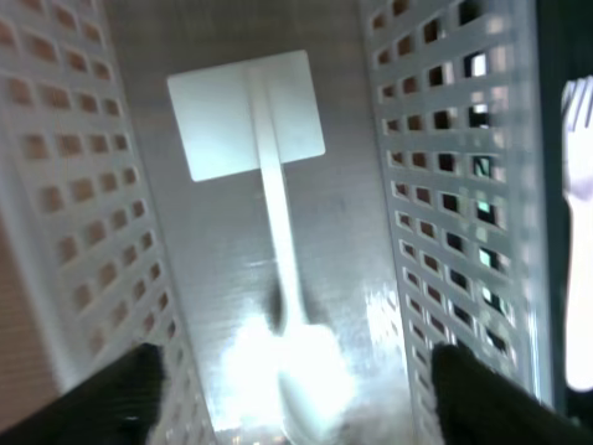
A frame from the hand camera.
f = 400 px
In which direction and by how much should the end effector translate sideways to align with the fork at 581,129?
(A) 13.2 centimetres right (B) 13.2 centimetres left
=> A
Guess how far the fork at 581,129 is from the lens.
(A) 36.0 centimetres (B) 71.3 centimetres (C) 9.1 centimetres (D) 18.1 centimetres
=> D
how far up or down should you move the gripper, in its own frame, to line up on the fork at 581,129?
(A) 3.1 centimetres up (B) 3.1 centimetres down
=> A
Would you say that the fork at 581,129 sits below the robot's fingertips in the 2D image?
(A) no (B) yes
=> A
